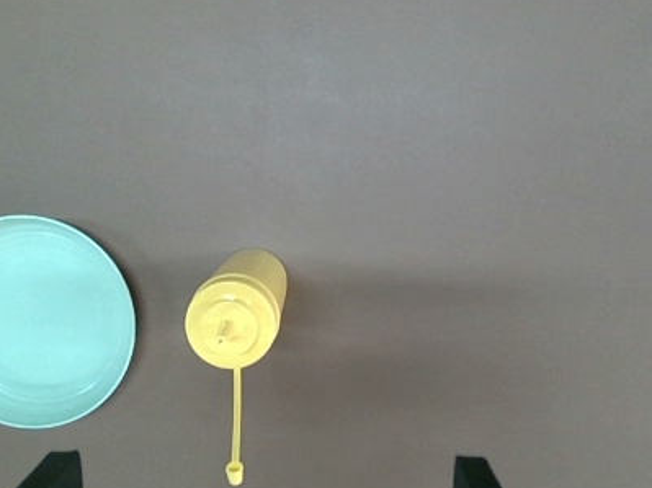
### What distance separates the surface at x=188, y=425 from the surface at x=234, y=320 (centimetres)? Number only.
23.5

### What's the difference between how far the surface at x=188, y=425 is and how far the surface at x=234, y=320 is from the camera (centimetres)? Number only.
18.7

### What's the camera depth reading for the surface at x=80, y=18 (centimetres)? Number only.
56.0

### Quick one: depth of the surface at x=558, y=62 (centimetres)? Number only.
56.3

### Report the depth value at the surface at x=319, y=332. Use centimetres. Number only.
59.1

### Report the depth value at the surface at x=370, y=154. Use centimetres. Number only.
57.2

